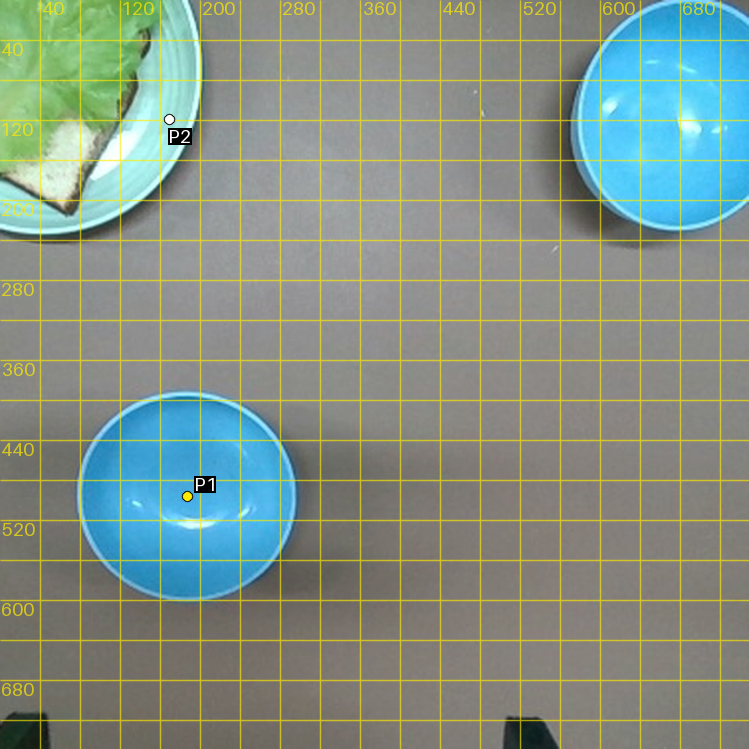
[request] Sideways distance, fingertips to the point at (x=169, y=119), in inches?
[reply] 3.6 left
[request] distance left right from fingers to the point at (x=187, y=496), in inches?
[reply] 3.4 left
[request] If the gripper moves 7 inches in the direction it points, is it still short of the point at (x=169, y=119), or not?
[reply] Yes.
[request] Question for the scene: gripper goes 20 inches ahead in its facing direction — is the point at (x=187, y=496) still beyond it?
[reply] No.
